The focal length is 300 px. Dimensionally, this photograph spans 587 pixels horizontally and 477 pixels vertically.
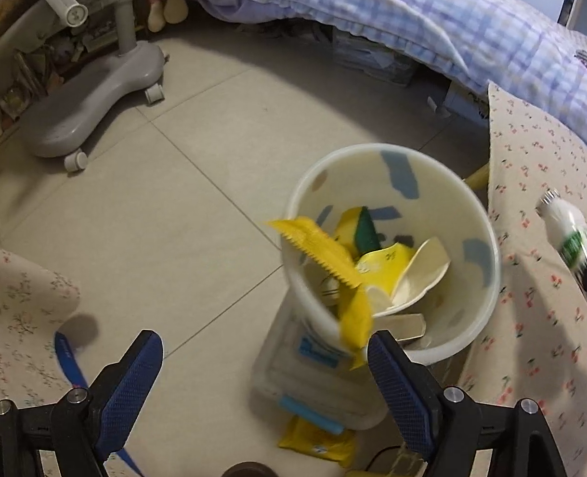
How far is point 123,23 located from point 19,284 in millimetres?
919

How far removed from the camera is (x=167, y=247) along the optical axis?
541mm

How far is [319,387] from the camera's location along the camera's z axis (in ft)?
1.058

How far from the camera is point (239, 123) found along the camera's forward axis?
0.709m

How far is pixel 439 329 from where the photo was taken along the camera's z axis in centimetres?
23.9

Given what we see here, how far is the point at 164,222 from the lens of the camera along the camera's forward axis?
56.8cm

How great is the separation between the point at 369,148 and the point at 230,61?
875 millimetres

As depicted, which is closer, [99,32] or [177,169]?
[177,169]

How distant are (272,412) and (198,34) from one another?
137.6 centimetres

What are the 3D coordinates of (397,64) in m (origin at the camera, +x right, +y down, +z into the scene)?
(0.329, -0.537, 0.764)

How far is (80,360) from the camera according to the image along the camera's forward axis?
421 millimetres

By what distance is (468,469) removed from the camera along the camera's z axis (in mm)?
42

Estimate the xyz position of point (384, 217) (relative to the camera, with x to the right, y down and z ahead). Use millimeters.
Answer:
(104, -24, 330)

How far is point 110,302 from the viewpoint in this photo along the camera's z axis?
18.95 inches

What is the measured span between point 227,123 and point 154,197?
27.2cm

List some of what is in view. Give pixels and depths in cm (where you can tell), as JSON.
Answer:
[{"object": "clear plastic box", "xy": [305, 387]}, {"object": "white trash bin", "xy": [392, 171], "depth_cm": 26.7}, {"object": "yellow wrapper", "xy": [324, 262], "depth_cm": 18.0}, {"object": "yellow packet", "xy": [315, 445], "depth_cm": 35.9}]

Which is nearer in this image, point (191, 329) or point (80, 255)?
point (191, 329)
